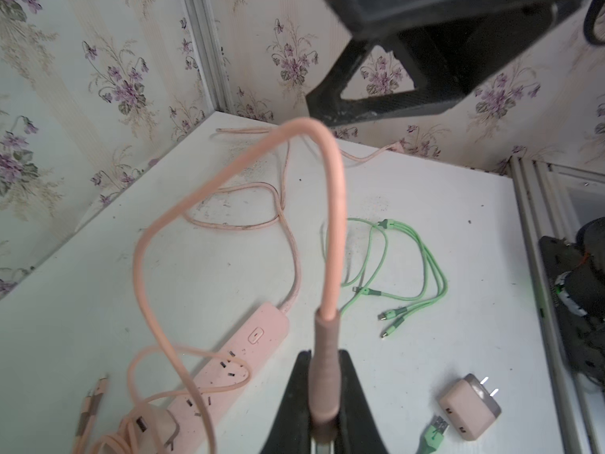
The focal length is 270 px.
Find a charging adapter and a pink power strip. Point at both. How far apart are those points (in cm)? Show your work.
Charging adapter: at (471, 406), depth ≈ 28.0 cm
Pink power strip: at (253, 343), depth ≈ 31.3 cm
Difference across the image ≈ 24.0 cm
Depth difference = 31.3 - 28.0 = 3.3 cm
Total distance = sqrt(difference across the image^2 + depth difference^2) = sqrt(24.0^2 + 3.3^2) = 24.2 cm
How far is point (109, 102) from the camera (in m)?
0.478
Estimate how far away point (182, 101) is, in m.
0.632
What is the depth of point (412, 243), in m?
0.442
